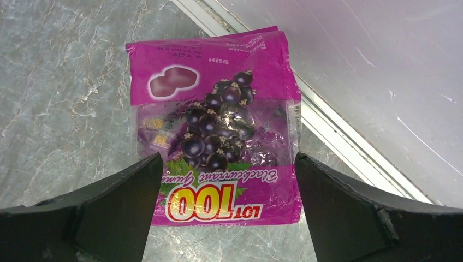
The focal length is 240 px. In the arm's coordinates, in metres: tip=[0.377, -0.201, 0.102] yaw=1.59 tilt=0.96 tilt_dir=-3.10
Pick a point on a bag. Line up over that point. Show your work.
Bag: pixel (218, 109)
Spot straight below the gripper: (229, 157)
Offset right in the image: about -0.007 m
Offset up in the image: about 0.035 m
Image right, in the arm's axes = (cos(yaw), sin(yaw)) = (cos(1.59), sin(1.59)) = (-0.019, 1.000)
Image up, in the arm's axes = (-sin(yaw), cos(yaw)) = (-1.000, -0.019)
Move = offset right * image right + offset up * image up = -0.007 * (-0.019, 1.000) + 0.035 * (-1.000, -0.019) = (-0.035, -0.008) m
Target = tip + move = (0.377, -0.201) + (-0.035, -0.008) = (0.342, -0.209) m
Length of the move = sqrt((-0.035)^2 + (-0.008)^2) = 0.036 m
Lined up to begin with (within 0.02 m)? 0.036 >= 0.02, so no
